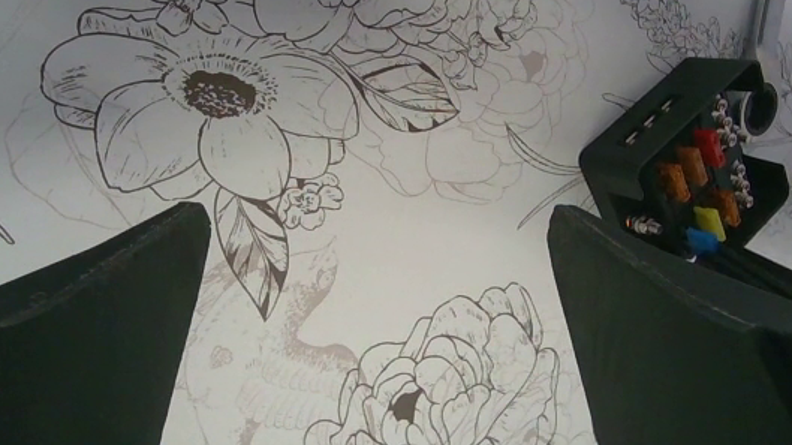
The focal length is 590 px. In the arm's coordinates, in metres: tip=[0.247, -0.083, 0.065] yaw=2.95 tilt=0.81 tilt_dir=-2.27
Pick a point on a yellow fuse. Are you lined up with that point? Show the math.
Yellow fuse: at (707, 218)
Where the gripper would land if lowered straight down: (284, 165)
Gap right in the picture ≈ 0.190 m
Gap up in the picture ≈ -0.038 m
Picture right, in the arm's axes = (cos(yaw), sin(yaw)) = (cos(2.95), sin(2.95)) = (-0.982, 0.190)
Picture up, in the arm's axes = (-sin(yaw), cos(yaw)) = (-0.190, -0.982)
Move = gap right · picture right + gap up · picture up = 0.190 · (-0.982, 0.190) + (-0.038) · (-0.190, -0.982) = (-0.179, 0.073) m
New position = tip + move = (0.247, -0.083) + (-0.179, 0.073) = (0.068, -0.010) m
Distance to move = √((-0.179)² + 0.073²) = 0.193 m
Lined up (within 0.02 m)? 0.193 ≥ 0.02, so no
